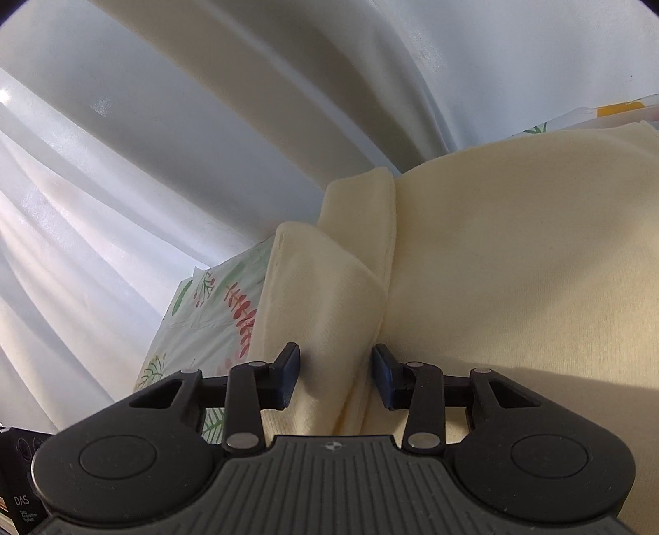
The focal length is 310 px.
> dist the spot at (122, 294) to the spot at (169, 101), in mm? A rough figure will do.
About 546 millimetres
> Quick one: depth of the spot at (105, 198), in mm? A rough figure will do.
About 438 millimetres
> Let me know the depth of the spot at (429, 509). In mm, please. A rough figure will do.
About 38 millimetres
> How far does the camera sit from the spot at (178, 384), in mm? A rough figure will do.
About 79 millimetres
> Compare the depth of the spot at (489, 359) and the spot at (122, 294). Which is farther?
The spot at (122, 294)
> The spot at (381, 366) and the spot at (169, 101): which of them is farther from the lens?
The spot at (169, 101)
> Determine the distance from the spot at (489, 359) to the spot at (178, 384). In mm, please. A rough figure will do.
About 129 millimetres
